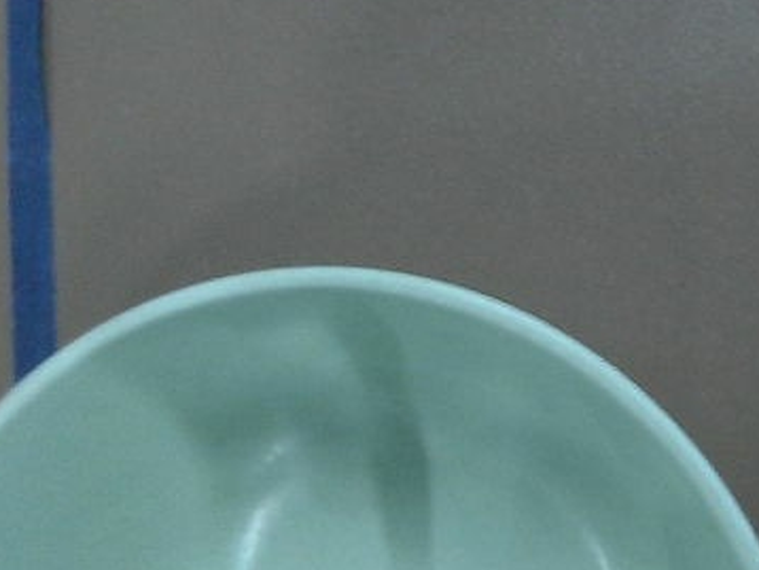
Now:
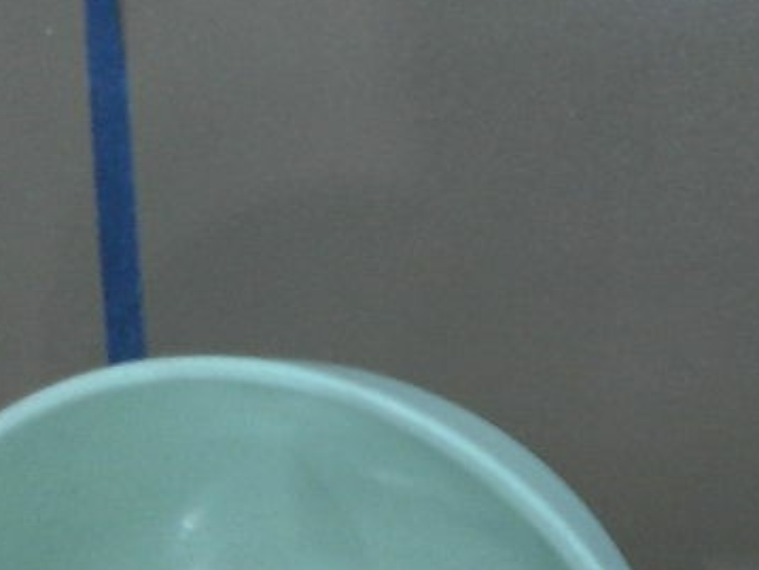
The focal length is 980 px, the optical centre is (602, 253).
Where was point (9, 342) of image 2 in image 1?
out of view
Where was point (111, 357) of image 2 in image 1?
hidden
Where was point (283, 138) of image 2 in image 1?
[221, 221]
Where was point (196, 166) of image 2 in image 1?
[124, 249]
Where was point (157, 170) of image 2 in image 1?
[82, 253]
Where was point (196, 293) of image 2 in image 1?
hidden
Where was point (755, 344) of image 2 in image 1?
[733, 452]
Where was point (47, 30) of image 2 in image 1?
out of view
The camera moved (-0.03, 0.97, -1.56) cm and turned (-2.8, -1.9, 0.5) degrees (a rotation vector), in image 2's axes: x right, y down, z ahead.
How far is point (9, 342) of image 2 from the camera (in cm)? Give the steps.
Match in image 1: out of view, so can't triangulate
Estimated depth ≈ 22.7 cm
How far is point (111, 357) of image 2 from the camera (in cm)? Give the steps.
Match in image 1: hidden, so can't triangulate
Estimated depth ≈ 22.4 cm
